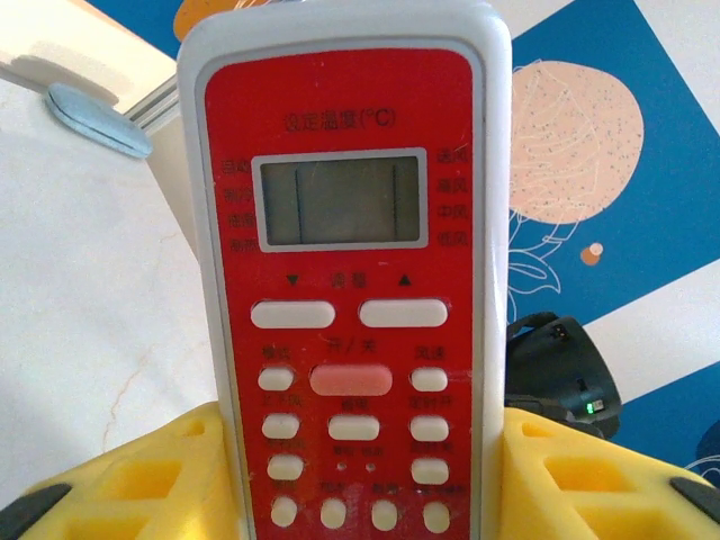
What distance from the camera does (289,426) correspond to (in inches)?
3.12

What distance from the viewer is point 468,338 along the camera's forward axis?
0.246 feet

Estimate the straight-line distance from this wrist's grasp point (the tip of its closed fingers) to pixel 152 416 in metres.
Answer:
0.450

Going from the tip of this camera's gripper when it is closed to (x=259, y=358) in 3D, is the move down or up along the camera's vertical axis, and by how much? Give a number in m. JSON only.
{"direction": "up", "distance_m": 0.019}

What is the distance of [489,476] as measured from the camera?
8.0 centimetres

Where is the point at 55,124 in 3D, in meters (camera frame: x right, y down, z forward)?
(-0.395, -0.188, 0.567)

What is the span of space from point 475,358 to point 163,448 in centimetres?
5.5

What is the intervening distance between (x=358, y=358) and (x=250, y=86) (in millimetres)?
48

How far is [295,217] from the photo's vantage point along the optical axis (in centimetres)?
7.3

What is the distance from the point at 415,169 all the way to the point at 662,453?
794 millimetres

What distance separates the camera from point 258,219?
0.074 meters

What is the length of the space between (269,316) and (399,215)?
0.028 metres

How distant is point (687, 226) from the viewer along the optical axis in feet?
1.985

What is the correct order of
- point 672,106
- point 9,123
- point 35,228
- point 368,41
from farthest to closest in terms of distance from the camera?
point 672,106 > point 9,123 > point 35,228 > point 368,41

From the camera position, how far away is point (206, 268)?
3.03 inches

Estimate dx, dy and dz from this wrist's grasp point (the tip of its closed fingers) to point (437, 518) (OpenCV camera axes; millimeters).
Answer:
(13, 11, -12)

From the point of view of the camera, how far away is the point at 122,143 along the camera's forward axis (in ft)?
2.147

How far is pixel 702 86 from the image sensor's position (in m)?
0.583

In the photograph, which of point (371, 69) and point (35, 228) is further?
point (35, 228)

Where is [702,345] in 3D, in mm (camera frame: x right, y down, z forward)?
(490, 110, 627)

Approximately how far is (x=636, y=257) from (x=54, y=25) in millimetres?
821

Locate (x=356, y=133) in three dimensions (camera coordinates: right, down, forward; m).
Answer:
(-0.001, -0.021, 0.069)

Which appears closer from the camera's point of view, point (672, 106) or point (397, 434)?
point (397, 434)

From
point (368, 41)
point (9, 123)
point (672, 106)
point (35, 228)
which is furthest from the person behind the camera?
point (672, 106)

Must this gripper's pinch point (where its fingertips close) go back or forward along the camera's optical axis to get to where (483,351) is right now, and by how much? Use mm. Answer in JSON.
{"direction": "back", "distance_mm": 18}

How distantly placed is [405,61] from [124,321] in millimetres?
521

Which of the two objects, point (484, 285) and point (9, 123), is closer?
point (484, 285)
